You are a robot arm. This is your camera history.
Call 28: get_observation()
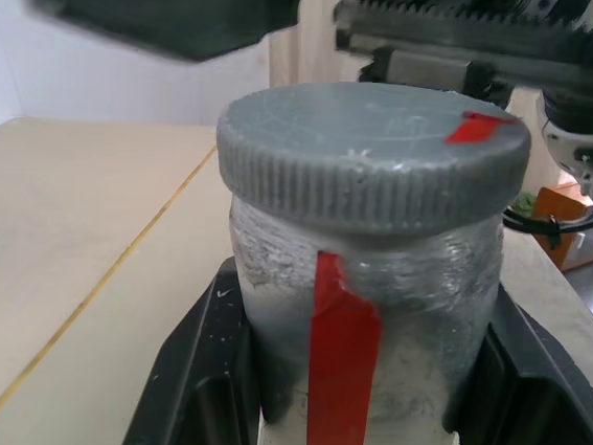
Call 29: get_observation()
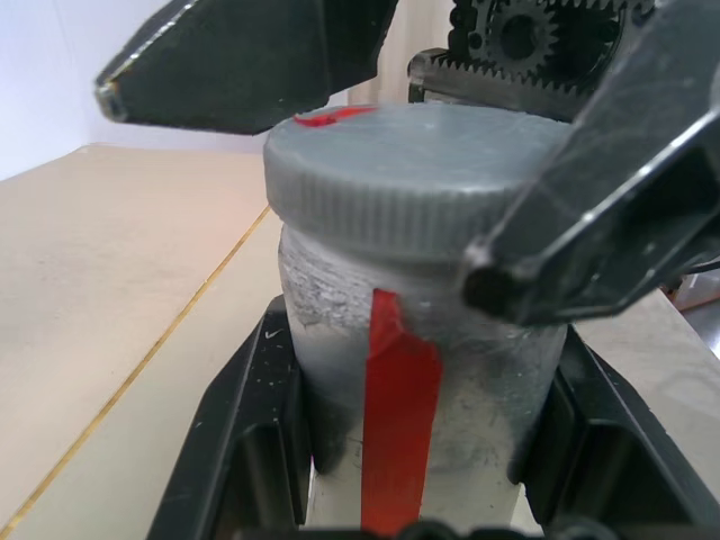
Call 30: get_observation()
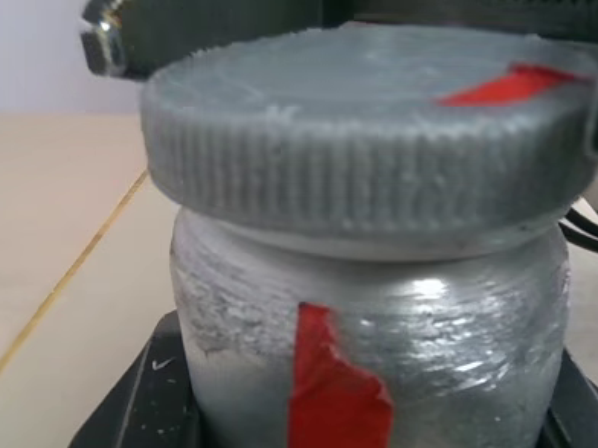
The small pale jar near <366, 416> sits 54 mm from the camera.
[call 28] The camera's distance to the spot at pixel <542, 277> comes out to 348 mm.
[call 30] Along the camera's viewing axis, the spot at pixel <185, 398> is 65 mm out.
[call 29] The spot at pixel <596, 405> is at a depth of 61 mm.
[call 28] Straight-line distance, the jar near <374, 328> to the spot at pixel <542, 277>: 358 mm.
